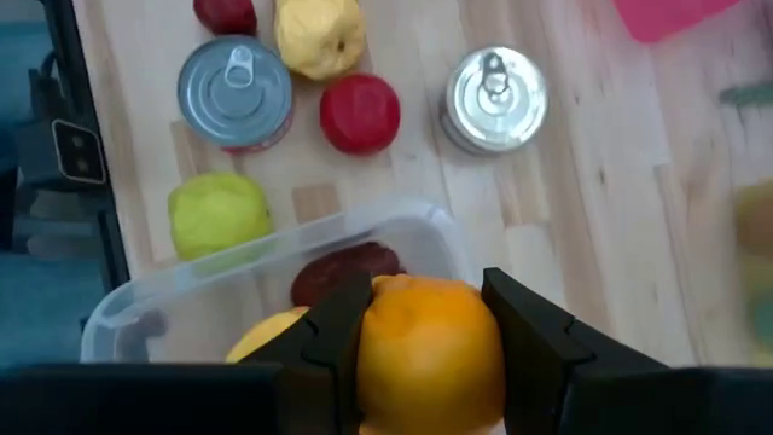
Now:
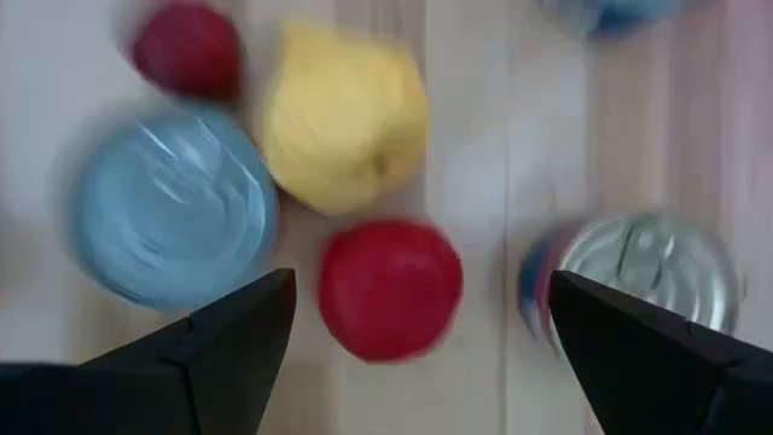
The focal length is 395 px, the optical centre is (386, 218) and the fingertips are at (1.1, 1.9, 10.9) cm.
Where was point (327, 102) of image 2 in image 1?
[306, 8]
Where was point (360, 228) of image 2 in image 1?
[338, 83]
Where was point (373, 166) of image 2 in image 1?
[337, 44]
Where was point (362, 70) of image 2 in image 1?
out of view
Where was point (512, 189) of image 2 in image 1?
[424, 62]
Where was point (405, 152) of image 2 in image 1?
[352, 37]
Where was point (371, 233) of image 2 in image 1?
[343, 83]
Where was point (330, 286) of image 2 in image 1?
[327, 114]
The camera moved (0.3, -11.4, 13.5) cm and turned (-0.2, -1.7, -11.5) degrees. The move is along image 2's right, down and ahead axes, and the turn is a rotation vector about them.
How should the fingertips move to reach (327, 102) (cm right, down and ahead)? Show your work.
In image 1: (306, 8)
Lens distortion: small
Corrected for the turn = (306, 8) rotated by (0.2, 1.7, 11.5) degrees = (361, -3)
Parallax in y = -3 - 102 = -105 px
Pixels from centre = -3 - 218 = -221 px
Depth = (focal length * move down - pixels from centre * move ahead) / parallax = (395 * (-11.4) - (-221) * 13.5) / (-105) = (-4503 - (-2983.5)) / (-105) = -1519.5 / (-105) = 14.5 cm
Right of the camera = (x - centre x) * depth / focal length = (327 - 386) * 14.5 / 395 = -2.2 cm
Down from the camera = (y - centre y) * depth / focal length = (102 - 218) * 14.5 / 395 = -4.3 cm
From the fingertips = (right, down, depth) - fingertips = (-2.2, -4.3, 14.5) - (1.1, 1.9, 10.9) = (-3.3, -6.2, 3.6) cm
Between the fingers? no
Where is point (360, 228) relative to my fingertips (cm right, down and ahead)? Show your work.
In image 1: (338, 83)
Lens distortion: small
Corrected for the turn = (338, 83) rotated by (0.2, 1.7, 11.5) degrees = (378, 76)
Parallax in y = 76 - 228 = -152 px
Pixels from centre = 76 - 218 = -142 px
Depth = (focal length * move down - pixels from centre * move ahead) / parallax = (395 * (-11.4) - (-142) * 13.5) / (-152) = (-4503 - (-1917)) / (-152) = -2586 / (-152) = 17.0 cm
Right of the camera = (x - centre x) * depth / focal length = (360 - 386) * 17.0 / 395 = -1.1 cm
Down from the camera = (y - centre y) * depth / focal length = (228 - 218) * 17.0 / 395 = 0.4 cm
From the fingertips = (right, down, depth) - fingertips = (-1.1, 0.4, 17.0) - (1.1, 1.9, 10.9) = (-2.2, -1.5, 6.1) cm
Between the fingers? no
